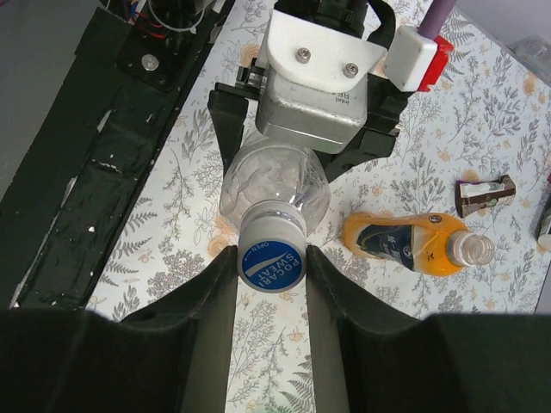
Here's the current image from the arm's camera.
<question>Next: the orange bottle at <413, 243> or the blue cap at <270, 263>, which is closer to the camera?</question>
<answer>blue cap</answer>
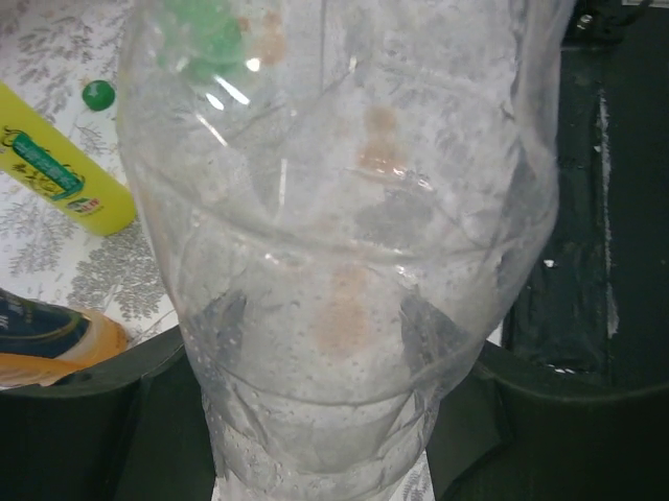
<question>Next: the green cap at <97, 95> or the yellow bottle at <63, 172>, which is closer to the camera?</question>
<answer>yellow bottle</answer>
